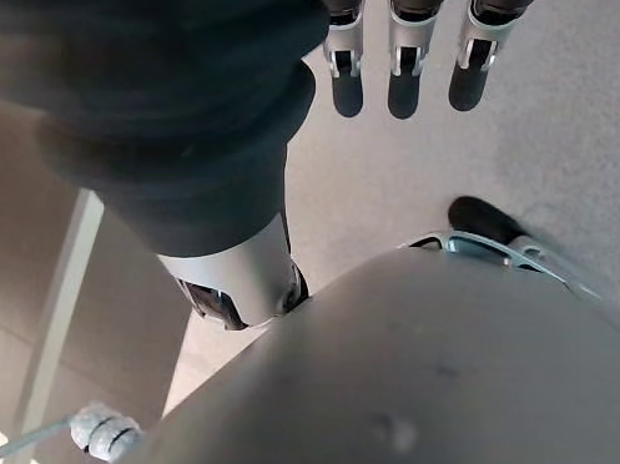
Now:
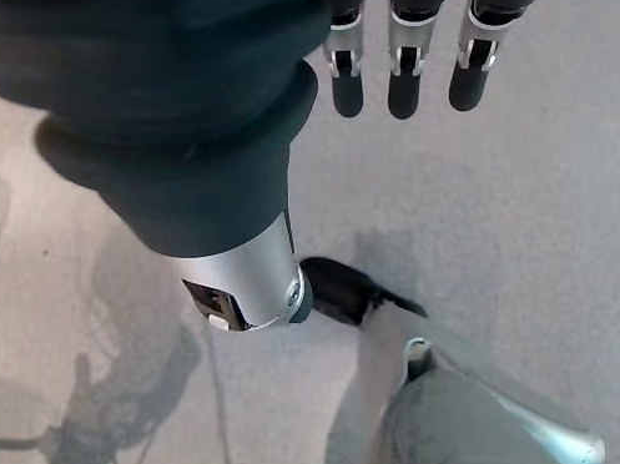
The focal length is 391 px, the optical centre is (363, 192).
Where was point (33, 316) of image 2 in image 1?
hidden
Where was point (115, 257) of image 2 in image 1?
[308, 171]
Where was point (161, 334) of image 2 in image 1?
[335, 236]
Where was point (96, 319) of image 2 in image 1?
[292, 215]
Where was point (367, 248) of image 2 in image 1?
[518, 201]
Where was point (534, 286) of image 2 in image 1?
out of view
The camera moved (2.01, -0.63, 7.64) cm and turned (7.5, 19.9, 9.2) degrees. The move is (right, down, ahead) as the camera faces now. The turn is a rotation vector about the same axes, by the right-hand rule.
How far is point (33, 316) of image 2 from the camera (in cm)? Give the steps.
Same point in image 1: hidden, so can't triangulate
Depth ≈ 54.0 cm
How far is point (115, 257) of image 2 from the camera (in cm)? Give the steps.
Same point in image 1: (308, 171)
Lens distortion: small
Corrected for the turn = (308, 171) rotated by (-7.5, -19.9, -9.2) degrees = (157, 245)
Disparity in x = 157 - 115 = 42 px
Pixels from centre = 157 - 363 = -206 px
Depth = (focal length * move right - pixels from centre * move ahead) / disparity = (391 * 2.01 - (-206) * 7.64) / 42 = (785.91 - (-1573.84)) / 42 = 2359.75 / 42 = 56.2 cm
